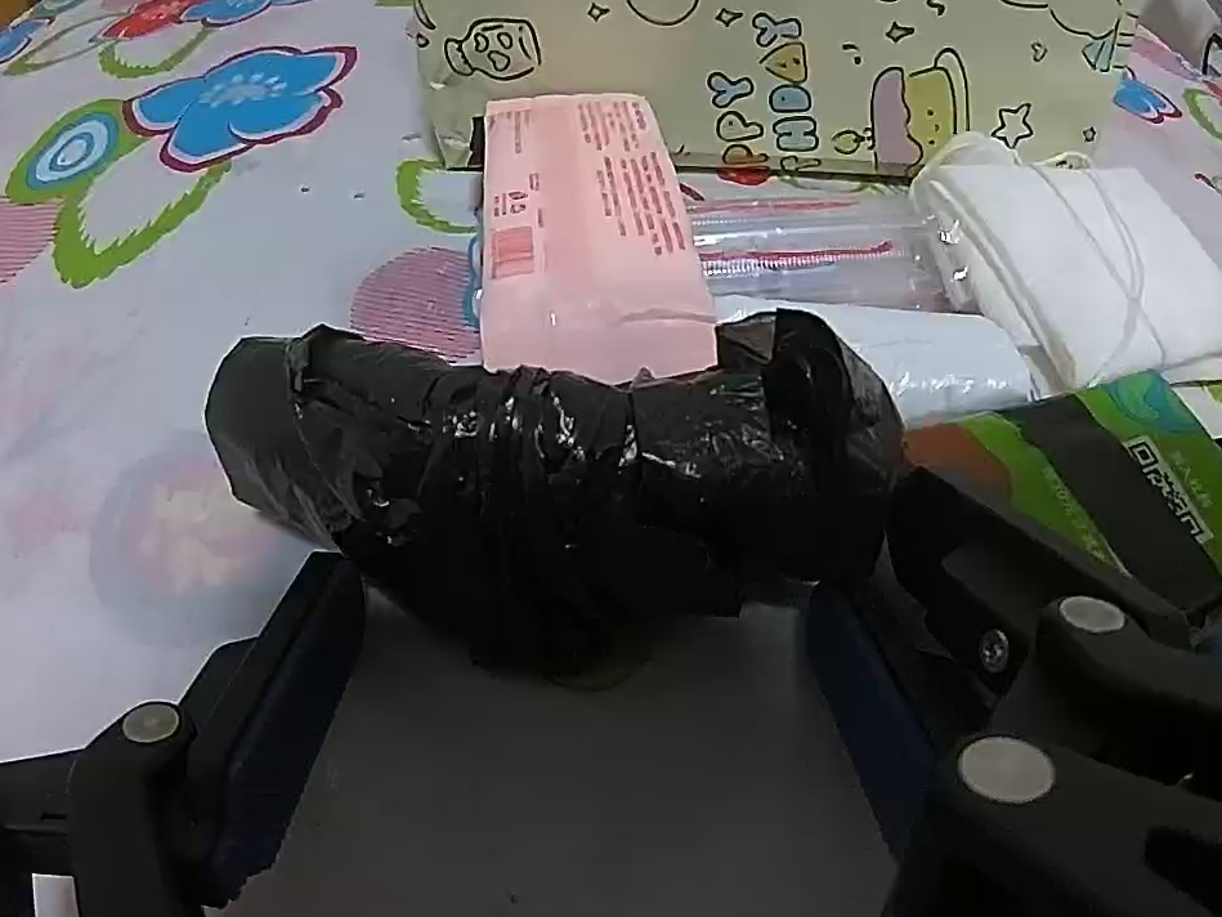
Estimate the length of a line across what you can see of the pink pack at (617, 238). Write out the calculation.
True size ≈ 3.7 cm
Opposite edges: (484, 238), (690, 238)
Size in pixels = 690 - 484 = 206 px
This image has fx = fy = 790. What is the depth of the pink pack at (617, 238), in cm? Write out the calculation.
Distance = focal length * true size / size in pixels = 790 * 3.7 / 206 = 14.2 cm
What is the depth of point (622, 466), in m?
0.088
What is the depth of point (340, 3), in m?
0.317
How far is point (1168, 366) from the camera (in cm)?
14.4
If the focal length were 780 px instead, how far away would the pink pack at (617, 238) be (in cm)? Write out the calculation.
Distance = focal length * true size / size in pixels = 780 * 3.7 / 206 = 14.0 cm
